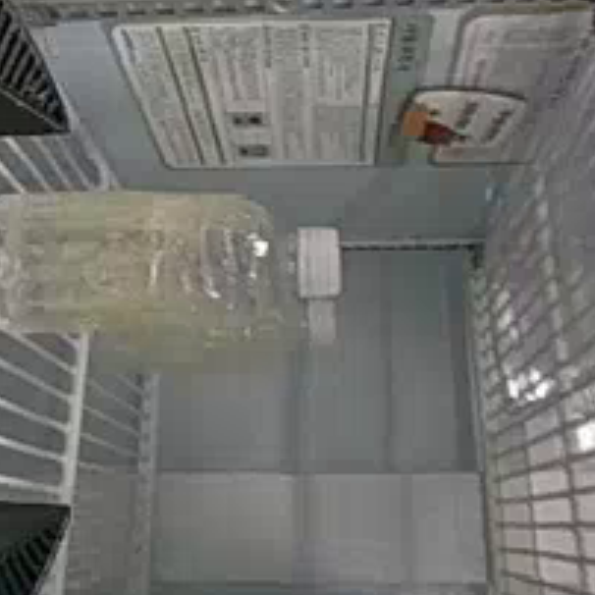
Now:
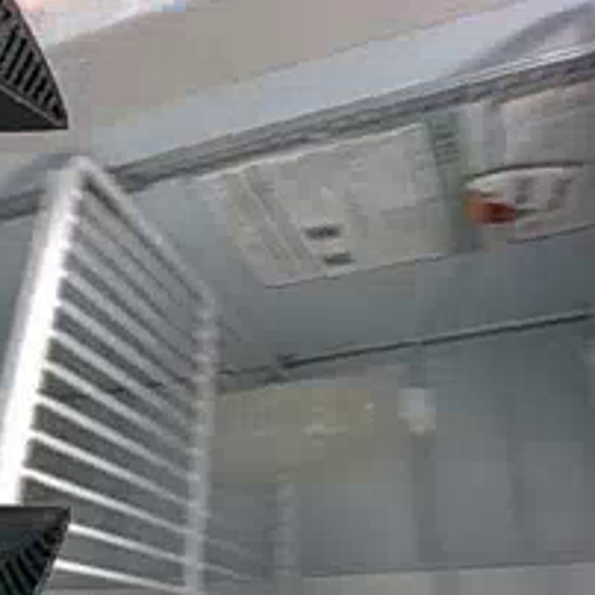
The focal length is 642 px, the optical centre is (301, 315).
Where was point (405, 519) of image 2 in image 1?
[275, 421]
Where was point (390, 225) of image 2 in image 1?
[321, 124]
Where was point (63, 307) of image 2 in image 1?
out of view
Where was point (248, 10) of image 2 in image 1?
out of view
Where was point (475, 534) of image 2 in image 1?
[341, 440]
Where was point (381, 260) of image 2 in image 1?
[300, 159]
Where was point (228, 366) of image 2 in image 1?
hidden
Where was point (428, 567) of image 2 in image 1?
[293, 467]
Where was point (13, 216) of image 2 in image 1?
out of view
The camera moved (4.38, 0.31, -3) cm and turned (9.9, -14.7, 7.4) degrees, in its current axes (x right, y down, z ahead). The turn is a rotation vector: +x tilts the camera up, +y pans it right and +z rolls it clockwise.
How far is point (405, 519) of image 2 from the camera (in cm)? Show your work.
In image 1: (275, 421)
Lens distortion: small
Without the rotation = (275, 421) rotated by (-9.9, 14.7, -7.4) degrees = (467, 536)
Disparity in x = 467 - 405 = 62 px
Pixels from centre = 467 - 301 = 166 px
Depth = (focal length * move right - pixels from centre * move ahead) / disparity = (642 * 4.38 - 166 * (-3)) / 62 = (2811.96 - (-498)) / 62 = 3309.96 / 62 = 53.4 cm
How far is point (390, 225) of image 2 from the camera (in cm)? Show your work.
In image 1: (321, 124)
Lens distortion: small
Without the rotation = (321, 124) rotated by (-9.9, 14.7, -7.4) degrees = (469, 224)
Disparity in x = 469 - 390 = 79 px
Pixels from centre = 469 - 301 = 168 px
Depth = (focal length * move right - pixels from centre * move ahead) / disparity = (642 * 4.38 - 168 * (-3)) / 79 = (2811.96 - (-504)) / 79 = 3315.96 / 79 = 42.0 cm
